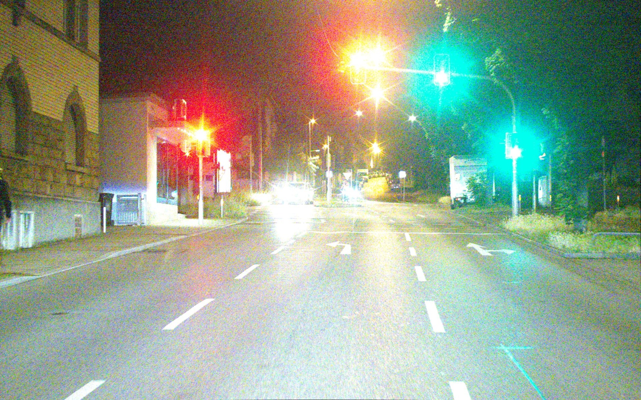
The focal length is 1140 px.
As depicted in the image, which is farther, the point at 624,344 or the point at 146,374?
the point at 624,344

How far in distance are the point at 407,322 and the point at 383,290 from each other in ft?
12.5

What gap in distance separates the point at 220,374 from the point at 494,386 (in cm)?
219

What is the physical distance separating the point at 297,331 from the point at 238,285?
5.16 metres

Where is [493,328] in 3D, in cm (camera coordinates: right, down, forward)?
(190, 142, 1240)

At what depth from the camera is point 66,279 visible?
17.9 m

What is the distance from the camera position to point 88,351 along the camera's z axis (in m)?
10.4

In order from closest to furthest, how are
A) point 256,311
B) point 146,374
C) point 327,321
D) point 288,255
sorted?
point 146,374 → point 327,321 → point 256,311 → point 288,255

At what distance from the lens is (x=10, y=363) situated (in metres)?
9.68

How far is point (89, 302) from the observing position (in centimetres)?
1453

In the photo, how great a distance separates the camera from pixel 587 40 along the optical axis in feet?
87.8

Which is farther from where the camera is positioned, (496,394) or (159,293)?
(159,293)

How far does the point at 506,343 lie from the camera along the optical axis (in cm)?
1112

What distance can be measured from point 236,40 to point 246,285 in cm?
3197

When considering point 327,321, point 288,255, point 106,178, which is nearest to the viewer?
point 327,321

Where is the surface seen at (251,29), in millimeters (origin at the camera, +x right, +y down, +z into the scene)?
(-2704, -6668, 46053)

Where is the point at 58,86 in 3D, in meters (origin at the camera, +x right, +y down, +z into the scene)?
(-5.87, -2.46, 25.80)

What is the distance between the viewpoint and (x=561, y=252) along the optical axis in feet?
81.8

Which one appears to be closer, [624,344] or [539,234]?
[624,344]

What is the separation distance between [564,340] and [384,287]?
5.75m

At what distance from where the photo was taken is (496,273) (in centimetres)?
1950

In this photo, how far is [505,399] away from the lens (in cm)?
829

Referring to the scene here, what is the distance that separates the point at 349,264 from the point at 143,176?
1710 centimetres
